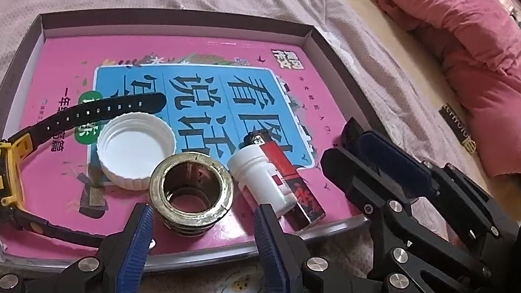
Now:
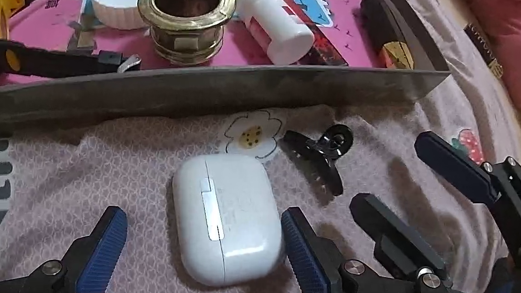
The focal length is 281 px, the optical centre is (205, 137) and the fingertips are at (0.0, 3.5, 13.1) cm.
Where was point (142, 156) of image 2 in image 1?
out of view
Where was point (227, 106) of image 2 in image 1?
[223, 263]
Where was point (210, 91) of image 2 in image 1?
[210, 264]
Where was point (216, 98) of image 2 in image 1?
[214, 264]
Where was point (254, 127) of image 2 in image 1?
[244, 276]
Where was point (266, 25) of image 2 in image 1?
[257, 195]
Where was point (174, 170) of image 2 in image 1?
out of view
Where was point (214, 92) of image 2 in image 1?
[212, 264]
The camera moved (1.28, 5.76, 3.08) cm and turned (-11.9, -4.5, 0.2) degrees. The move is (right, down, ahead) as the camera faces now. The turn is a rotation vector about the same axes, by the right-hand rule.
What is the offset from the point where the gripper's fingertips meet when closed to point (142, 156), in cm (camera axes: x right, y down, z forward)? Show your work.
Same point in image 1: out of view, so can't triangulate
Depth ≈ 12.6 cm
Right of the camera = (x - centre x) * depth / focal length = (142 - 205) * 12.6 / 281 = -2.8 cm
Down from the camera = (y - centre y) * depth / focal length = (156 - 137) * 12.6 / 281 = 0.9 cm
Offset = (right, down, depth) - fingertips = (-2.8, 0.9, 12.6) - (0.0, 3.5, 13.1) = (-2.8, -2.6, -0.5) cm
If I closed now, would that point be between the fingertips? no
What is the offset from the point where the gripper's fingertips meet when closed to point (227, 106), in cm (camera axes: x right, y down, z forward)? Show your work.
Same point in image 1: (223, 263)
Lens distortion: too large to triangulate
Depth ≈ 13.3 cm
Right of the camera = (x - centre x) * depth / focal length = (227 - 205) * 13.3 / 281 = 1.0 cm
Down from the camera = (y - centre y) * depth / focal length = (106 - 137) * 13.3 / 281 = -1.5 cm
Offset = (right, down, depth) - fingertips = (1.0, -1.5, 13.3) - (0.0, 3.5, 13.1) = (1.0, -5.0, 0.2) cm
If I closed now, would that point be between the fingertips? no
